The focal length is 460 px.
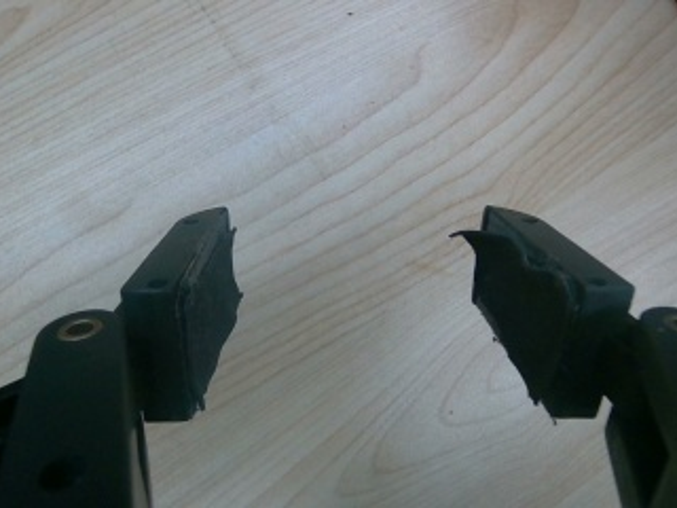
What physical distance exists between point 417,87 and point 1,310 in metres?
0.18

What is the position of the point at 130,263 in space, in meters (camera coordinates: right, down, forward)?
(-0.078, 0.004, 0.169)

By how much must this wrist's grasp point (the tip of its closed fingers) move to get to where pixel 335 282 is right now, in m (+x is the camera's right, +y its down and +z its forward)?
(-0.003, 0.015, 0.067)

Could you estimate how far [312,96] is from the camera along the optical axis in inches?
7.36

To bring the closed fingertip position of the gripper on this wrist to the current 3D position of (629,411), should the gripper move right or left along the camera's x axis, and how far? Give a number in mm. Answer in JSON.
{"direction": "right", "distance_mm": 43}

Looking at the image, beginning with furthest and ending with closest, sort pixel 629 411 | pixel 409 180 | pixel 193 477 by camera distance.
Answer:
1. pixel 409 180
2. pixel 193 477
3. pixel 629 411

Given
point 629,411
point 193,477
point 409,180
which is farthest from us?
point 409,180

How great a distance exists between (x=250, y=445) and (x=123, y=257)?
0.273 ft

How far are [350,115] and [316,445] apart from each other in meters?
0.13

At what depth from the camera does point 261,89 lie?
0.609 ft

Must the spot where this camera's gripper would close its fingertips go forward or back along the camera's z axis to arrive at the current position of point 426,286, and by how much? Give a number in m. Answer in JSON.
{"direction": "forward", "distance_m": 0.070}

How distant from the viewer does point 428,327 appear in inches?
6.88

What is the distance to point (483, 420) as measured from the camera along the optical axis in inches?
6.71

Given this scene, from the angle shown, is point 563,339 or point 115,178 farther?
point 115,178

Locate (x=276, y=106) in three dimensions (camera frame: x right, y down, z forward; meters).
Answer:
(-0.025, -0.059, 0.185)

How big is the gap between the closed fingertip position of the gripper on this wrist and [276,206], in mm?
76

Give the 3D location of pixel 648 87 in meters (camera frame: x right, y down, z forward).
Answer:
(0.135, -0.072, 0.202)

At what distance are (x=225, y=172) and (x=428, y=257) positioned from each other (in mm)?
86

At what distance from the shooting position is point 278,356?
0.17 m

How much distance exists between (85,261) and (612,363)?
16.7 cm

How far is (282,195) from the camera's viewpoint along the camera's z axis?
0.586ft

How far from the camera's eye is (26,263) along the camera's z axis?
0.17m

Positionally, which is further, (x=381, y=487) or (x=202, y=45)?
(x=202, y=45)

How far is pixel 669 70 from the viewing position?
0.20m

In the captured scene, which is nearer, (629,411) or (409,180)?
(629,411)

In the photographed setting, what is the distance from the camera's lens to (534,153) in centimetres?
19.1

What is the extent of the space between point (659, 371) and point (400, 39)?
0.17 metres
